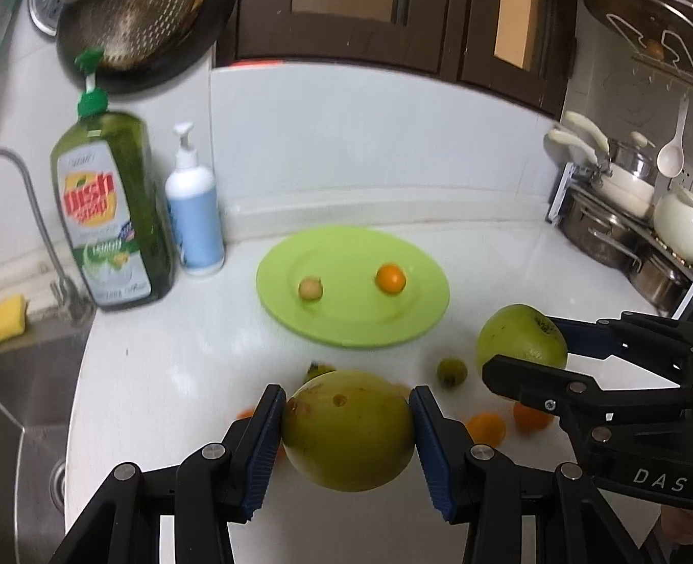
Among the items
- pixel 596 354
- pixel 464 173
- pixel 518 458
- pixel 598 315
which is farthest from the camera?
pixel 464 173

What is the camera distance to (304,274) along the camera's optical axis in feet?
1.22

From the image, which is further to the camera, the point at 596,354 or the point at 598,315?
the point at 598,315

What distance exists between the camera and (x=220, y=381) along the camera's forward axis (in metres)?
0.25

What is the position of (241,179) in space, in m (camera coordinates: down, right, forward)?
(-0.143, -0.143, 0.399)

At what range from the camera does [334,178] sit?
0.45 metres

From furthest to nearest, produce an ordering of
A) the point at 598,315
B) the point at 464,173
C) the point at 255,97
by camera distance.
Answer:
the point at 464,173
the point at 598,315
the point at 255,97

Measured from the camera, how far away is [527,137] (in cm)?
51.3

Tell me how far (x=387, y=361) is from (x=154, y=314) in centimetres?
26.0

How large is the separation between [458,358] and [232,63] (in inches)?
18.77

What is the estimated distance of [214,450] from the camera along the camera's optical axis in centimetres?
7.0

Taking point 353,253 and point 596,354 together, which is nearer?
point 596,354

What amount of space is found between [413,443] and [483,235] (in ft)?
1.66

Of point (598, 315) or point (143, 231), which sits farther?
point (598, 315)

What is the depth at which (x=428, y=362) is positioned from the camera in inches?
11.28

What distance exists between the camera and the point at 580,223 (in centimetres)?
54.0

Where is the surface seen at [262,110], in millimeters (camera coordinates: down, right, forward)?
(-224, -107, 353)

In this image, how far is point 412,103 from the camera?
0.41 meters

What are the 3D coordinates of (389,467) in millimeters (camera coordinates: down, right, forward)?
(60, 14, 89)

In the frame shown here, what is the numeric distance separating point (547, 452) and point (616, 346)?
0.503 feet

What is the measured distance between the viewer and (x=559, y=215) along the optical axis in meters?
0.62

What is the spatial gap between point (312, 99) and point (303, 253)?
21.0cm

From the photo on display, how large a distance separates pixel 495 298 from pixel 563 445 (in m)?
0.21
